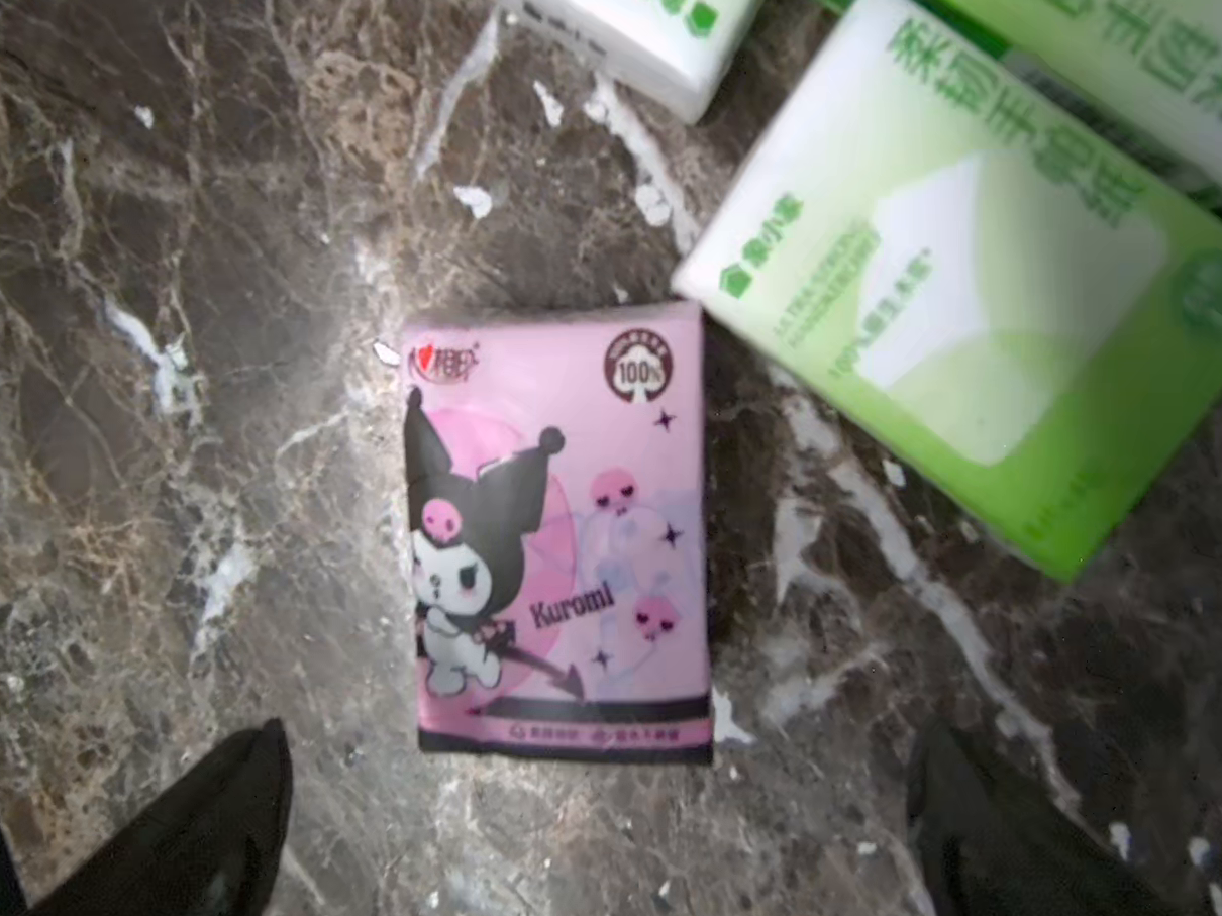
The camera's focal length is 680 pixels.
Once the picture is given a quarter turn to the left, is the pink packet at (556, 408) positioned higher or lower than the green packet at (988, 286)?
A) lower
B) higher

A) lower

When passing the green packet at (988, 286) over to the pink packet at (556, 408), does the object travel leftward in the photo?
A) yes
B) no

A) yes

